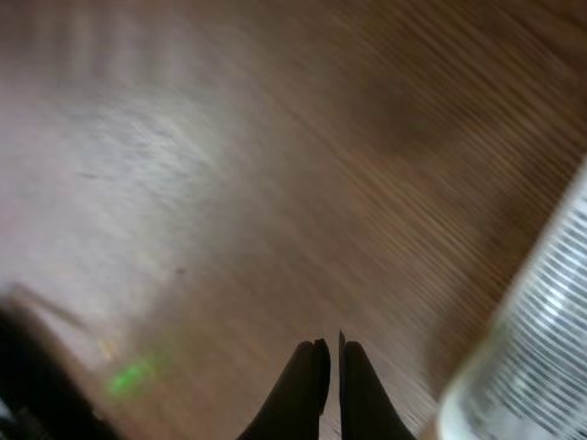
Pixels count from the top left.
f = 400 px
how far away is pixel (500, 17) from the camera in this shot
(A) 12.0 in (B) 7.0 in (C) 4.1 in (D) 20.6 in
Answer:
C
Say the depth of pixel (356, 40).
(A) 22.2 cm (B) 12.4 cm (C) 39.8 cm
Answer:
B
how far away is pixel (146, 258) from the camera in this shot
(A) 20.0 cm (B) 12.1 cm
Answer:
A
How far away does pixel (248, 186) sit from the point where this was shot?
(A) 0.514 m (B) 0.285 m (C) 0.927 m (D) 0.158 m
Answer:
D
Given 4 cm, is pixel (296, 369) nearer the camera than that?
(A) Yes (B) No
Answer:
B
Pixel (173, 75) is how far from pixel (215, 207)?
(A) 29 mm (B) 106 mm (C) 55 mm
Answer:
C
